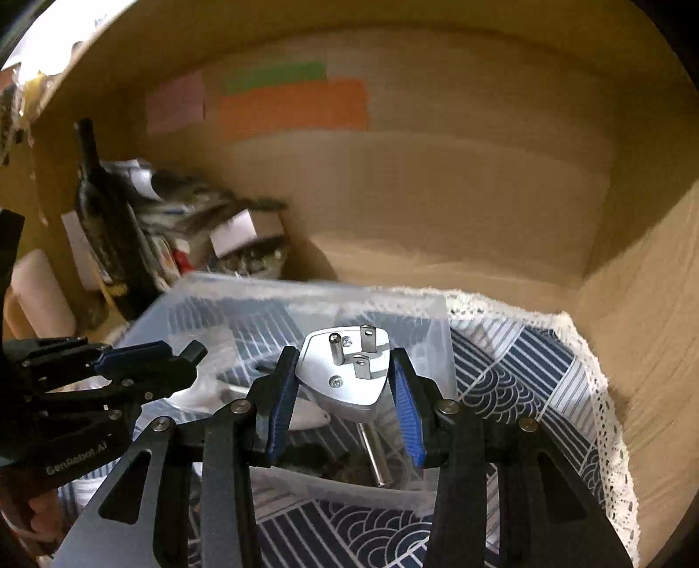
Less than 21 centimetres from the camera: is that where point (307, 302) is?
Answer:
No.
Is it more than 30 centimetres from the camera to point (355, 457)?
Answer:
No.
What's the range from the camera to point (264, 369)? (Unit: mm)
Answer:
242 millimetres.
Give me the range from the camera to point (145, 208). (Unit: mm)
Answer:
274 millimetres.
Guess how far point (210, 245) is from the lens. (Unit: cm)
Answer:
32.6 centimetres.
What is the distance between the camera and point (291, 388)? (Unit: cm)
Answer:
9.8 centimetres.
